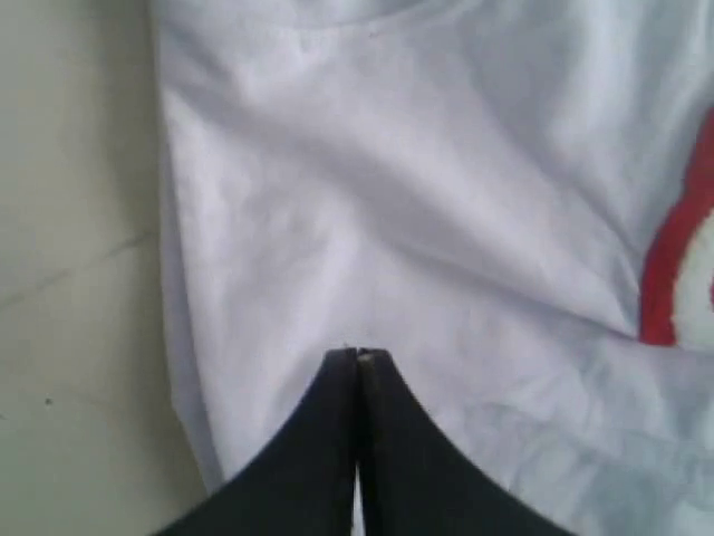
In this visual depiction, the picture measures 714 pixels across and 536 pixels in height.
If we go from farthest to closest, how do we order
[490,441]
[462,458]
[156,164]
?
1. [490,441]
2. [156,164]
3. [462,458]

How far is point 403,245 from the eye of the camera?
0.619ft

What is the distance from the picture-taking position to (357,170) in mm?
183

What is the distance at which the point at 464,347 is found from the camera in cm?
19.9

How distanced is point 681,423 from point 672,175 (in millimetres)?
105

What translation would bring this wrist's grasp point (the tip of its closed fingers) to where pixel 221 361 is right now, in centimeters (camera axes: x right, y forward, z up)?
(-4.4, 5.4, -0.5)

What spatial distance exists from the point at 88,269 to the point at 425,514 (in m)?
0.131

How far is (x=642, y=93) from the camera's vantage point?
219 millimetres

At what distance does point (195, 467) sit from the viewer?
17.4 centimetres

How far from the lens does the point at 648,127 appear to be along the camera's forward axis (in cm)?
22.1

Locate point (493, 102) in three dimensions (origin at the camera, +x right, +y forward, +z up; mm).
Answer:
(50, 198, 51)

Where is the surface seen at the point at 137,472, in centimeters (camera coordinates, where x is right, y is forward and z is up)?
(-6.6, 16.8, -6.9)

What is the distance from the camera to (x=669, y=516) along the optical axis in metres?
0.236

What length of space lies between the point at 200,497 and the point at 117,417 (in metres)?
0.037

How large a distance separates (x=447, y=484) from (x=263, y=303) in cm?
11.5

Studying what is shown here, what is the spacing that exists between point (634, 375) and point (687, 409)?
3.3 cm

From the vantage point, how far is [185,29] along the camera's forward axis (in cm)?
16.3

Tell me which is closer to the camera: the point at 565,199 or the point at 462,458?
the point at 462,458

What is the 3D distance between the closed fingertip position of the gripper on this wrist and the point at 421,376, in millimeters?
78

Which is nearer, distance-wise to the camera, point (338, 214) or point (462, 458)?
point (462, 458)

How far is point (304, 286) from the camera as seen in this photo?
179mm

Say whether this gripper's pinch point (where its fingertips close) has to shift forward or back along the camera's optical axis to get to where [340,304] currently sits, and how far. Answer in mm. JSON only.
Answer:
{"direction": "forward", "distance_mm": 63}

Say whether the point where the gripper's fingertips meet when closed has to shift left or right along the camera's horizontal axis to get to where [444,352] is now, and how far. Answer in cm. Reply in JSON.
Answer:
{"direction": "right", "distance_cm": 3.0}

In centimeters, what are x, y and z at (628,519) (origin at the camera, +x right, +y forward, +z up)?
(11.3, 23.0, -11.5)

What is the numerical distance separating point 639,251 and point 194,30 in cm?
18.5

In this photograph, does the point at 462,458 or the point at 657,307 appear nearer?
the point at 462,458

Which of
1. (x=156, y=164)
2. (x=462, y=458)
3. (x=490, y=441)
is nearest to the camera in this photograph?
(x=462, y=458)
